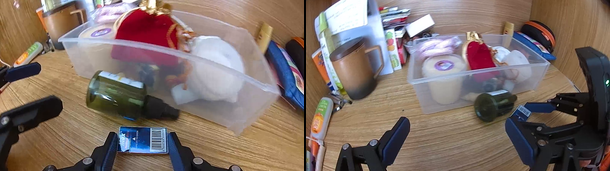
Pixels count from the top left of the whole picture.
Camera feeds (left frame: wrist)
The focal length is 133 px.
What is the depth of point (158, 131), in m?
0.124
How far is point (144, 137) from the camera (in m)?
0.121
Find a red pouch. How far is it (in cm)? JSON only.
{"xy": [146, 32], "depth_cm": 13.4}
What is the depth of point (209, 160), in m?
0.111
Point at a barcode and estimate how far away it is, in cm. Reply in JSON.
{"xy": [157, 140], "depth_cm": 11.9}
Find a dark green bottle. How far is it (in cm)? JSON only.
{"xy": [120, 95], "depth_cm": 11.4}
